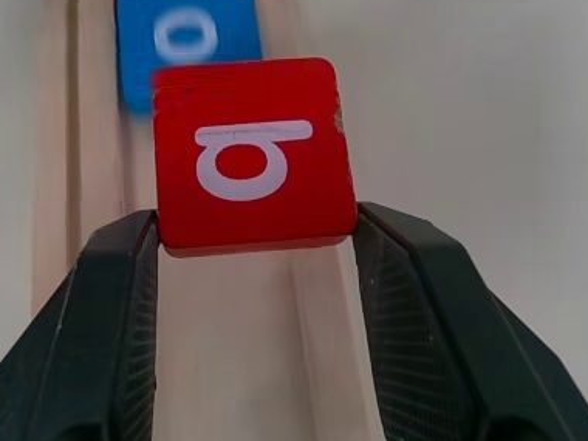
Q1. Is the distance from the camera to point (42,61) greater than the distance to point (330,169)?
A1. Yes

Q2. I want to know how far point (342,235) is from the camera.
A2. Around 99 millimeters

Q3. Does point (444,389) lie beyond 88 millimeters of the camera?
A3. No

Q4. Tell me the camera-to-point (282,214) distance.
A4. Around 97 millimeters

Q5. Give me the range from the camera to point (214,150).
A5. Around 99 millimeters

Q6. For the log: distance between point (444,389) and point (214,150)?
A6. Around 52 millimeters

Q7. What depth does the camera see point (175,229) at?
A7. Around 97 millimeters

